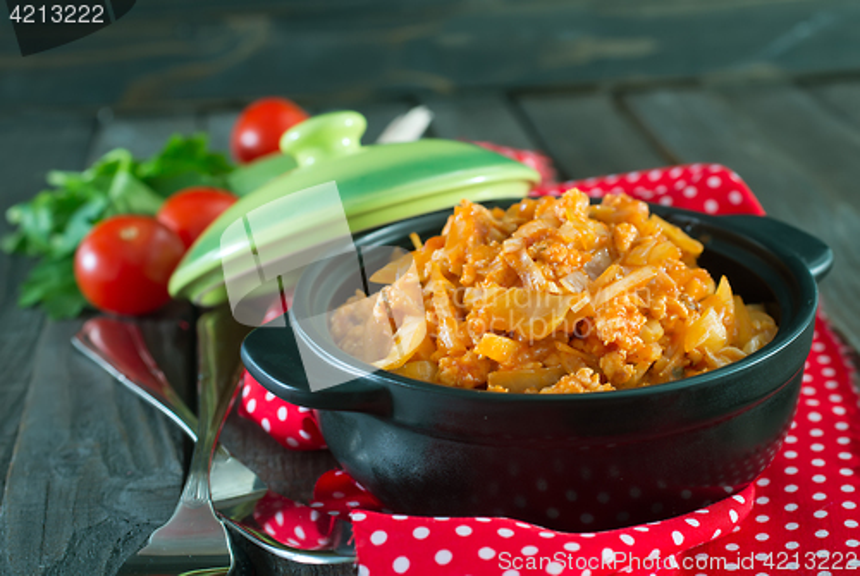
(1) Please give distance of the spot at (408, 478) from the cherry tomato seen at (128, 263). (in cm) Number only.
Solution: 17.9
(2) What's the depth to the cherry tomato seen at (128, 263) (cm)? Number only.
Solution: 48.2
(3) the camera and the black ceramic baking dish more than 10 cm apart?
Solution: Yep.
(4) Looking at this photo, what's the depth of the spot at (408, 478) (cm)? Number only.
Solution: 35.1
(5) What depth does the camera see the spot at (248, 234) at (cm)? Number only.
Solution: 42.7
